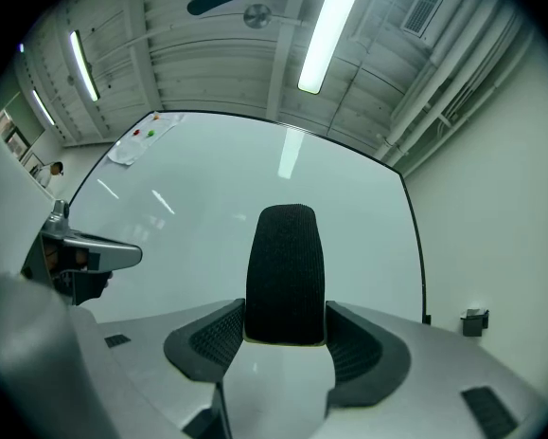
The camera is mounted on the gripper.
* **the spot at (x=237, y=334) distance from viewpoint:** 8.2 cm
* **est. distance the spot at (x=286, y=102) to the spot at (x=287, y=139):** 137.1 cm
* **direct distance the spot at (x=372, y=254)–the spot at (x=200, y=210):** 41.2 cm
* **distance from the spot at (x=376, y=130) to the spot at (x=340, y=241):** 176.5 cm
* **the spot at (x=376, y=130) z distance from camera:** 127.1 cm
